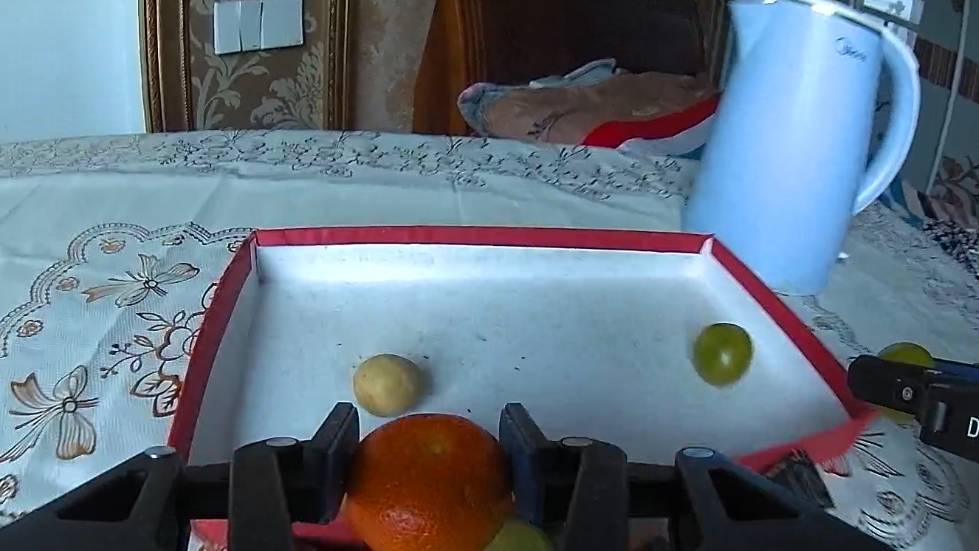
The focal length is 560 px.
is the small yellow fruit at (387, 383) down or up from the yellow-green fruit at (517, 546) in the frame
up
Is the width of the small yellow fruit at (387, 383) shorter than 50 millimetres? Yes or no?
yes
